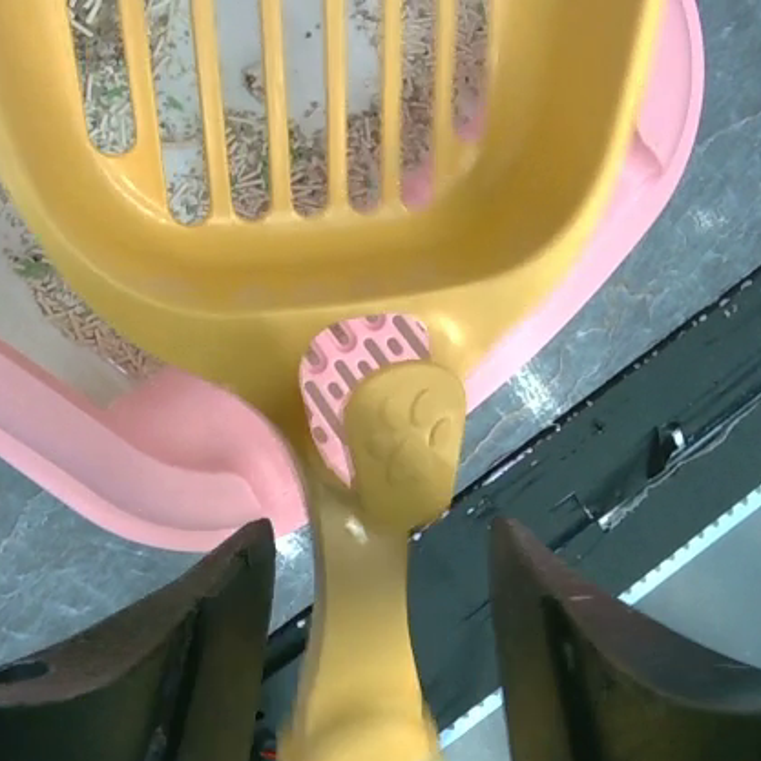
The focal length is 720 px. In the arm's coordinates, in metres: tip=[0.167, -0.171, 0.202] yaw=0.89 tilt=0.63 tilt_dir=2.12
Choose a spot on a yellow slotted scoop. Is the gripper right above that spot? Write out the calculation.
Yellow slotted scoop: pixel (229, 296)
Spot straight below the gripper: (378, 533)
Gap right in the image ≈ -0.027 m
Gap up in the image ≈ 0.051 m
Image right, in the arm's axes = (cos(yaw), sin(yaw)) = (cos(0.89), sin(0.89)) = (0.629, 0.777)
Image up, in the arm's axes = (-sin(yaw), cos(yaw)) = (-0.777, 0.629)
Move = gap right * image right + gap up * image up = -0.027 * (0.629, 0.777) + 0.051 * (-0.777, 0.629) = (-0.057, 0.011) m
Target = tip + move = (0.167, -0.171) + (-0.057, 0.011) = (0.110, -0.160) m
Distance to move = sqrt((-0.057)^2 + 0.011^2) = 0.058 m
Lined up (within 0.02 m)? 0.058 >= 0.02, so no
